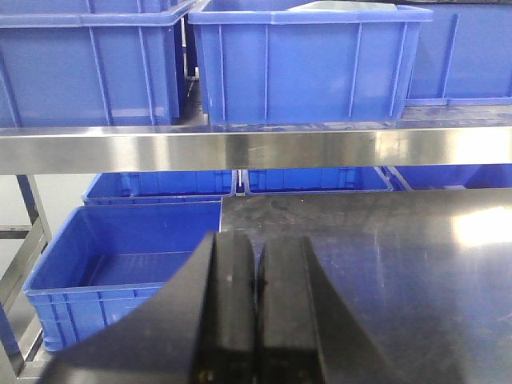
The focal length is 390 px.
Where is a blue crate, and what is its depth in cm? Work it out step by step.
Pixel: (276, 64)
Edges: (198, 62), (412, 62)
Size in pixels = 412 − 198 = 214 px
Actual size ≈ 32.0 cm
Depth = focal length × actual size ÷ size in pixels = 390 × 32.0 ÷ 214 = 58.3 cm
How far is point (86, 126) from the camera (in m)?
0.602
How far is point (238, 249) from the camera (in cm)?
10.8
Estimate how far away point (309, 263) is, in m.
0.099
